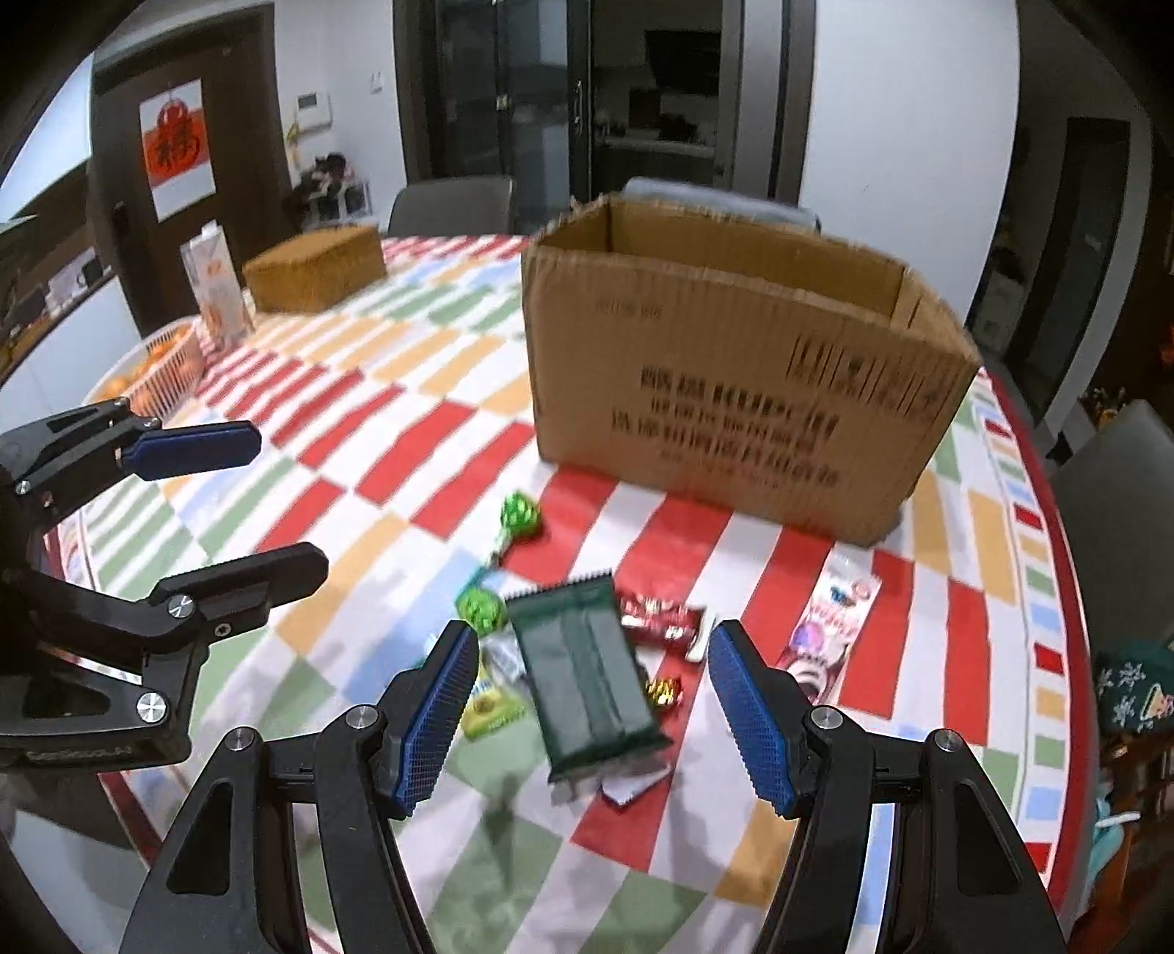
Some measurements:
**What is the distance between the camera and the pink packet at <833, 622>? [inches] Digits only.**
8.5

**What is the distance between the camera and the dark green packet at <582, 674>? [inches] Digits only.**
7.2

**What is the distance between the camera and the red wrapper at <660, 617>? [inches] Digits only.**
8.5

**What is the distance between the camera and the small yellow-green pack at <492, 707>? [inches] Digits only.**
7.6

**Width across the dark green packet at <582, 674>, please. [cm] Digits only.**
4.7

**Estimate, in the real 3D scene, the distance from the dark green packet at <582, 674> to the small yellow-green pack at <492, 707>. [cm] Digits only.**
4.9

